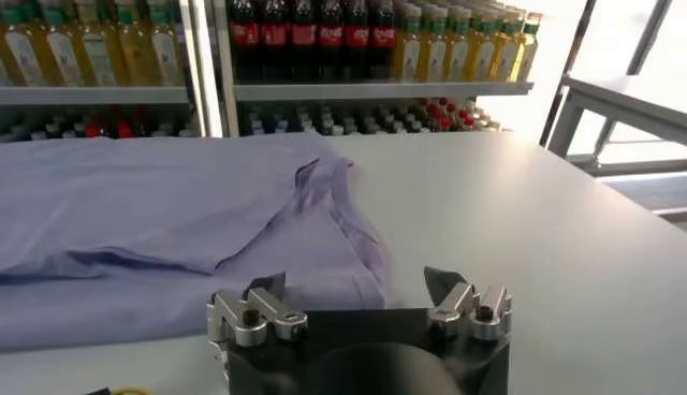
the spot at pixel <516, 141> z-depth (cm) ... 49
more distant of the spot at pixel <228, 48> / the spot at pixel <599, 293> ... spot at pixel <228, 48>
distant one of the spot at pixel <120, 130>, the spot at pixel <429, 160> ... spot at pixel <120, 130>
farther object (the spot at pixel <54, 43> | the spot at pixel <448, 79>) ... spot at pixel <448, 79>
